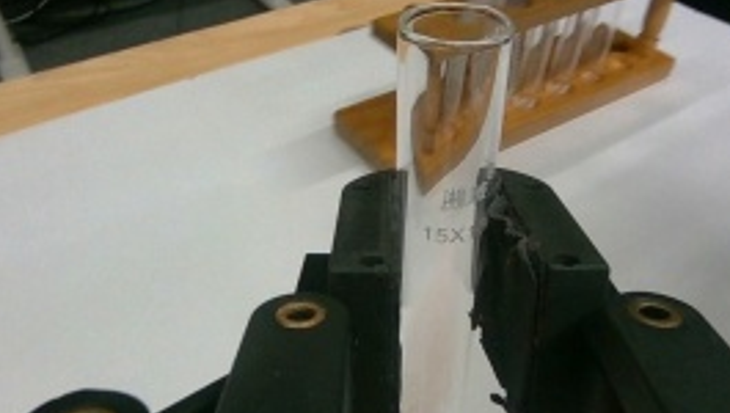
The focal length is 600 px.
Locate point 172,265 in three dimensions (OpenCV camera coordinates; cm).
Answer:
(-8.8, 2.7, 27.8)

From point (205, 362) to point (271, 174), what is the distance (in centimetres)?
11.8

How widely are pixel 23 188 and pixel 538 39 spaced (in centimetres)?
28.6

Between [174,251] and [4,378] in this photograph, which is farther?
[174,251]

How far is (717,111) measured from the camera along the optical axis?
1.265 ft

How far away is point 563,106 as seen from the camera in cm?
36.3

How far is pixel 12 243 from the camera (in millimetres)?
286

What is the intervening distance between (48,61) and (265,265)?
158.9cm

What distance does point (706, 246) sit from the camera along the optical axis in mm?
295

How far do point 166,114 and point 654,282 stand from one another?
287 millimetres

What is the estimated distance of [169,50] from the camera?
0.46 meters

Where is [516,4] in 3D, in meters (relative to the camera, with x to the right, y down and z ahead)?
(0.076, -0.101, 0.295)

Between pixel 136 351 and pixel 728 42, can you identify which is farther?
pixel 728 42

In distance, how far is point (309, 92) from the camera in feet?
1.27

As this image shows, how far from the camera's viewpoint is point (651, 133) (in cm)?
36.4

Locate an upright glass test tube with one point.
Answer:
[444, 213]

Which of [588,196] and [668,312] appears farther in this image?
[588,196]

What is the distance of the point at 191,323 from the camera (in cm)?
25.6
